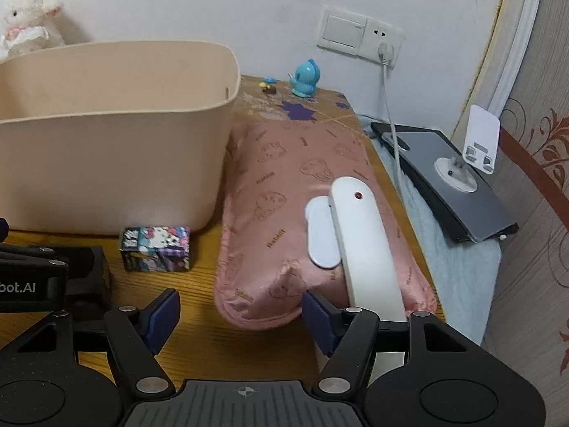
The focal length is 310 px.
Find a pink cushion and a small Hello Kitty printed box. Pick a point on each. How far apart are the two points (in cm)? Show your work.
Pink cushion: at (280, 164), depth: about 23.2 cm
Small Hello Kitty printed box: at (147, 248), depth: about 21.3 cm
Offset across the image: about 11.5 cm
Depth offset = 23.2 - 21.3 = 1.9 cm
Total distance = sqrt(offset across the image^2 + depth offset^2) = sqrt(11.5^2 + 1.9^2) = 11.7 cm
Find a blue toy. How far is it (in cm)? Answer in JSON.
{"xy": [305, 78], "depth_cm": 49.6}
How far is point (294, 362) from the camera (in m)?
0.19
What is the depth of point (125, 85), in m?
0.32
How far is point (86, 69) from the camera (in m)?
0.30
